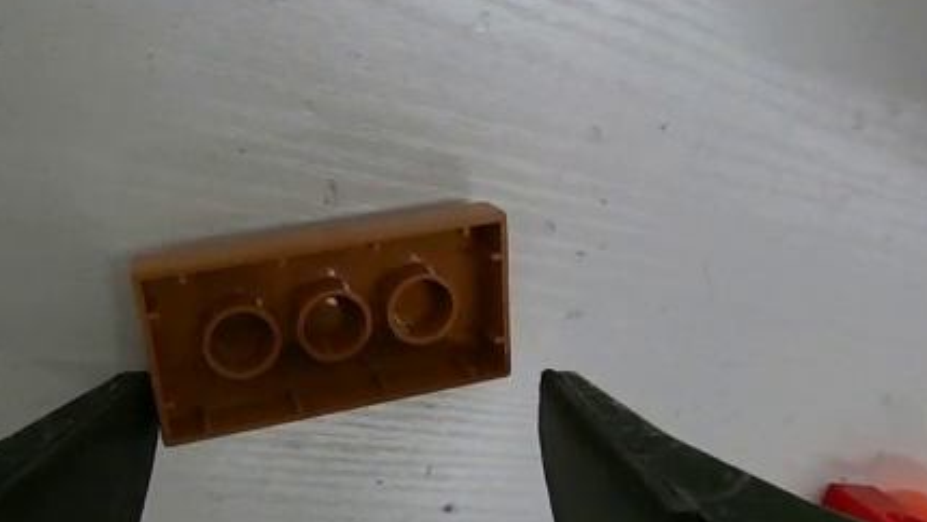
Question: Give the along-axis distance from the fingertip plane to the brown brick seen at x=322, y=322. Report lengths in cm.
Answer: 0.8 centimeters along the approach axis.

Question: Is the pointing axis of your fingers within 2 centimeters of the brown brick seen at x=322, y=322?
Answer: yes

